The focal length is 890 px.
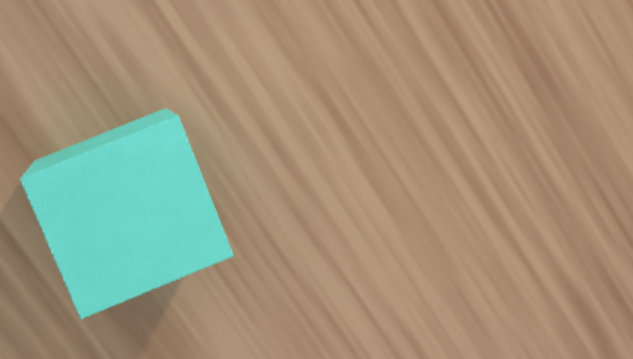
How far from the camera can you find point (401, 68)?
12.58 inches

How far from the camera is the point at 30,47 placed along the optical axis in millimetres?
289

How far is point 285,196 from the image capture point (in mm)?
315

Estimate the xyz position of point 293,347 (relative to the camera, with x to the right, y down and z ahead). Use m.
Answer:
(-0.009, 0.061, 0.322)

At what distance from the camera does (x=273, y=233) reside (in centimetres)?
31.6

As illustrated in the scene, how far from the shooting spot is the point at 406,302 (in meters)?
0.330

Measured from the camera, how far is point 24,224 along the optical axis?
0.295 m

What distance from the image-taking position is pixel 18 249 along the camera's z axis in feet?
0.970

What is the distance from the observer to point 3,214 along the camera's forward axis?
0.293 metres

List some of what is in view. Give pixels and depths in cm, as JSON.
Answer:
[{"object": "block", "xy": [125, 212], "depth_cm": 24.9}]
